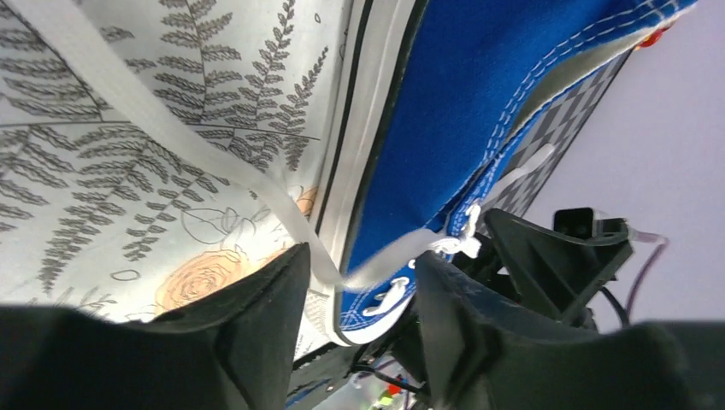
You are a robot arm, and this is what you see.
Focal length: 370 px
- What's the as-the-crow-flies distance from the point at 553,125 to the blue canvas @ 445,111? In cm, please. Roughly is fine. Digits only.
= 29
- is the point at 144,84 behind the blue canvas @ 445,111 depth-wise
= nope
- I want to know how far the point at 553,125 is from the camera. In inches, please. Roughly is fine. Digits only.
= 14
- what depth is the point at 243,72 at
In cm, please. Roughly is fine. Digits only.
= 11
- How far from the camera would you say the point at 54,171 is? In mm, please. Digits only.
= 86
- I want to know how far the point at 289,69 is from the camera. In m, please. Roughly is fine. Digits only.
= 0.12
